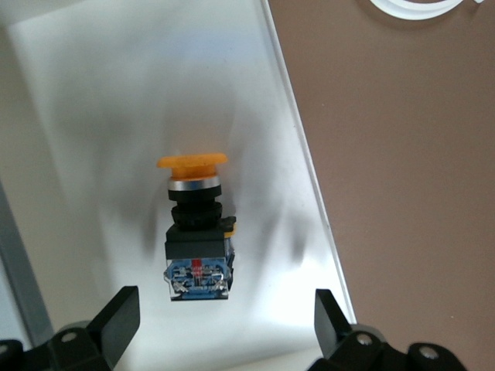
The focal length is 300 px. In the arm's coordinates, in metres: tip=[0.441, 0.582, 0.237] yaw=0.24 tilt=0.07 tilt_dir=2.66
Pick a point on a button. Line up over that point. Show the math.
Button: pixel (195, 232)
Spot straight below the gripper: (230, 290)
Gap right in the picture ≈ -0.018 m
Gap up in the picture ≈ 0.035 m
Picture right, in the arm's axes = (cos(yaw), sin(yaw)) = (cos(0.24), sin(0.24)) = (0.971, 0.238)
Picture up, in the arm's axes = (-sin(yaw), cos(yaw)) = (-0.238, 0.971)
Move = gap right × picture right + gap up × picture up = -0.018 × (0.971, 0.238) + 0.035 × (-0.238, 0.971) = (-0.026, 0.030) m
Target = tip + move = (0.441, 0.582) + (-0.026, 0.030) = (0.415, 0.612) m
Length of the move = √((-0.026)² + 0.030²) = 0.040 m
Lined up before the move (within 0.02 m)? 0.040 ≥ 0.02, so no
